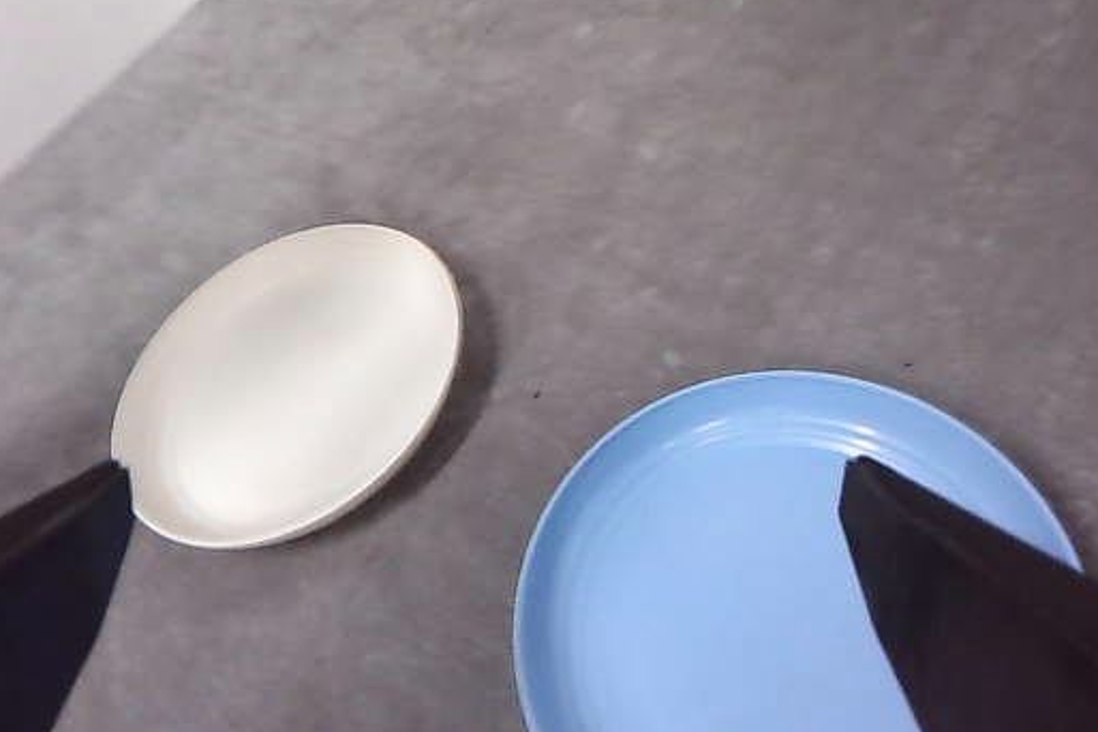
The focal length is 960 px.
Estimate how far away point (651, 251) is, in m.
0.50
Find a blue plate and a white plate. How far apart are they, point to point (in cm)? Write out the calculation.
Blue plate: at (748, 585), depth ≈ 37.5 cm
White plate: at (294, 377), depth ≈ 53.2 cm
Offset across the image ≈ 21.6 cm
Depth offset = 53.2 - 37.5 = 15.7 cm
Straight-line distance = √(offset across the image² + depth offset²) = √(21.6² + 15.7²) = 26.7 cm
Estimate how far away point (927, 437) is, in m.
0.37
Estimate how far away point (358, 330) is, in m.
0.54
